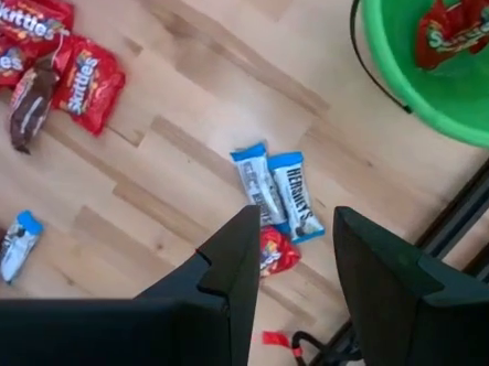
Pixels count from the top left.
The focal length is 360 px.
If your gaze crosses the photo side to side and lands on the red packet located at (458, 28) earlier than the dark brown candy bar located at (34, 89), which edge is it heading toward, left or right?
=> left
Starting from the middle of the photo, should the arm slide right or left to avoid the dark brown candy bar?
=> right
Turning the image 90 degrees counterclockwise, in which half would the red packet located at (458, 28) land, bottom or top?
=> top
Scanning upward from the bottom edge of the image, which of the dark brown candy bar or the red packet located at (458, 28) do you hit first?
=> the dark brown candy bar
